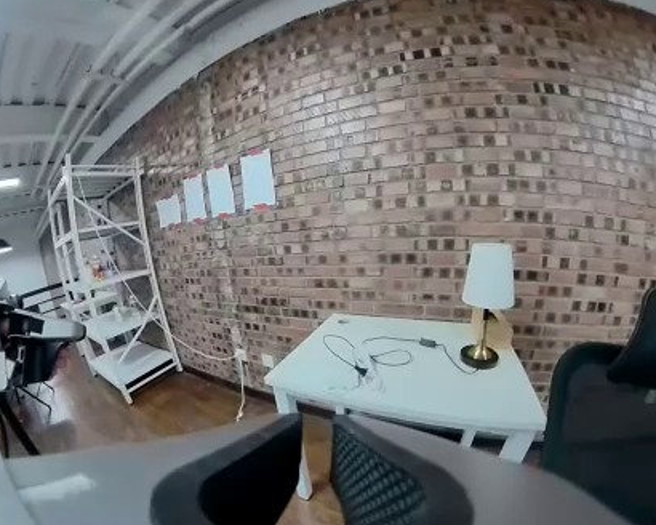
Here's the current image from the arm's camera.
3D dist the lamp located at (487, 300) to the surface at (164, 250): 6.9 feet
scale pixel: Can't see any scale
